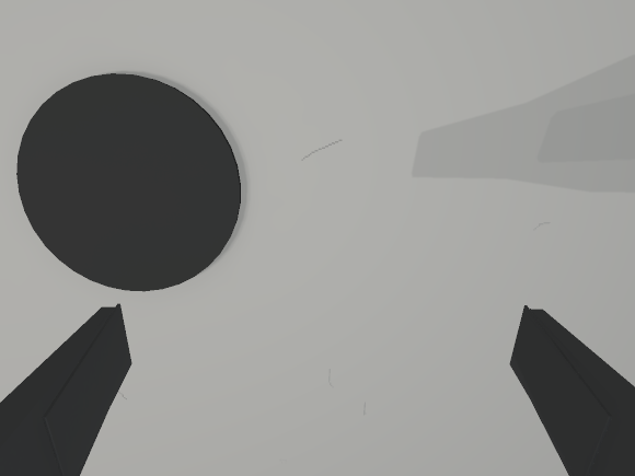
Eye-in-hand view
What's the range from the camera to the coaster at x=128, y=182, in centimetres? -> approximately 21.0 centimetres
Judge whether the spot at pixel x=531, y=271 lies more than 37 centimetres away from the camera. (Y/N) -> N
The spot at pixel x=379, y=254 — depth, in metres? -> approximately 0.227 metres
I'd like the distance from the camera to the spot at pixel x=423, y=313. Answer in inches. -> approximately 9.3 inches
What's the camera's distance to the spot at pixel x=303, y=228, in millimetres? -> approximately 222 millimetres
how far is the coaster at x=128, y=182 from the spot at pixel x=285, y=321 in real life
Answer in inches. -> approximately 4.0 inches
